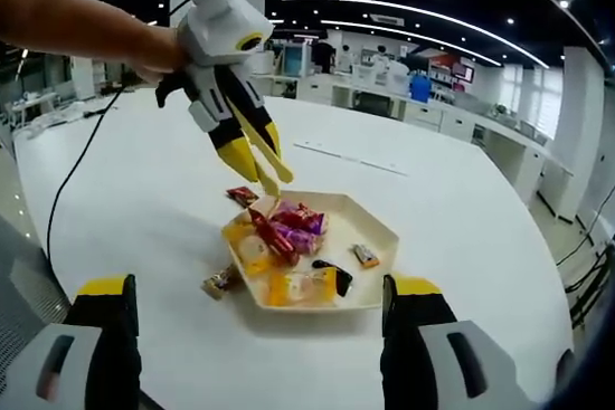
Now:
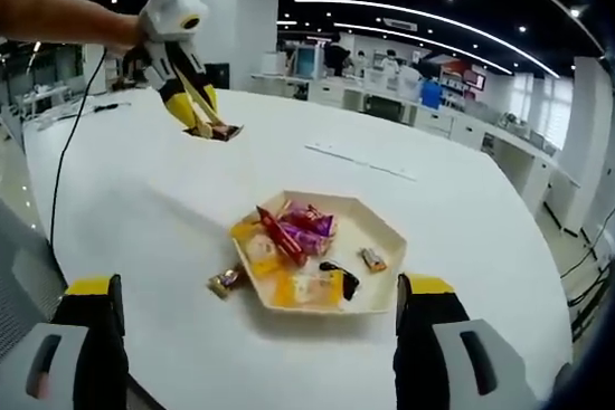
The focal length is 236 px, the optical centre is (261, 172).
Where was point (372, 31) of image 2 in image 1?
[360, 27]
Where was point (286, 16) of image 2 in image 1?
[273, 14]
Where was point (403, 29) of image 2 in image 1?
[390, 24]
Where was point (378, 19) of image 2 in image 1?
[365, 15]
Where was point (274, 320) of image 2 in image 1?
[268, 318]
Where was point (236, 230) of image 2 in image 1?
[228, 231]
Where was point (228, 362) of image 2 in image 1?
[226, 362]
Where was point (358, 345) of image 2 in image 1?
[354, 341]
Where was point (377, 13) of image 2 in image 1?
[364, 10]
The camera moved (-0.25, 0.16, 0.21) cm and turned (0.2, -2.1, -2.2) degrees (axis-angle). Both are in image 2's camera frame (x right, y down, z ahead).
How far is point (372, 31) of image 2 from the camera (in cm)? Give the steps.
Same point in image 1: (360, 27)
Lens distortion: too large to triangulate
Estimated depth ~ 484.3 cm
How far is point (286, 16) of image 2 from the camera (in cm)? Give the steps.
Same point in image 1: (273, 14)
Lens distortion: too large to triangulate
Estimated depth ~ 511.8 cm
